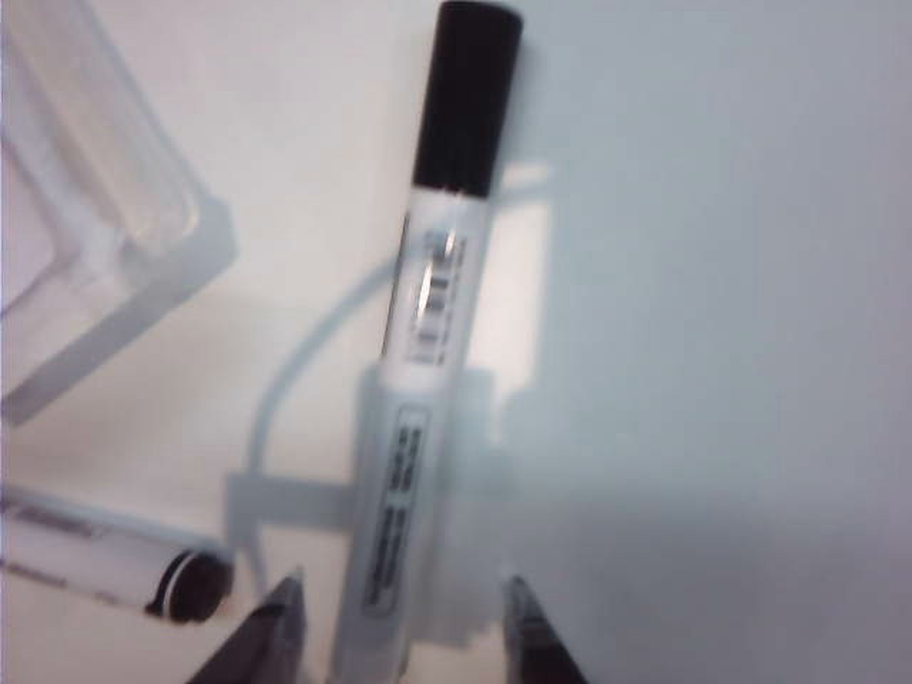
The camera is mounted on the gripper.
| left or right from the fingertips to the marker at [54, 547] | Left. |
| fingertip advance needed to reach the marker at [54, 547] | 0.039 metres. |
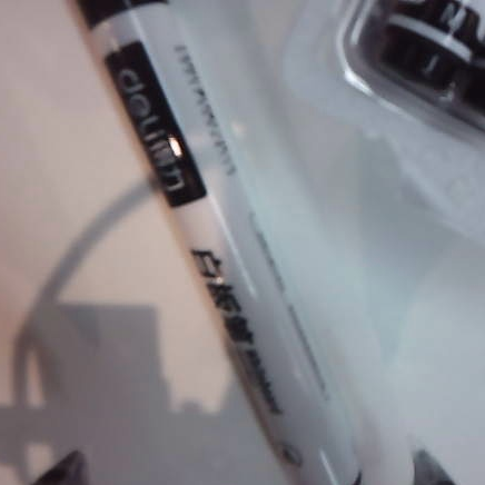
| left or right from the fingertips to the marker at [139, 43] | Left. |
| fingertip advance needed to reach the marker at [139, 43] | 0.028 metres. |
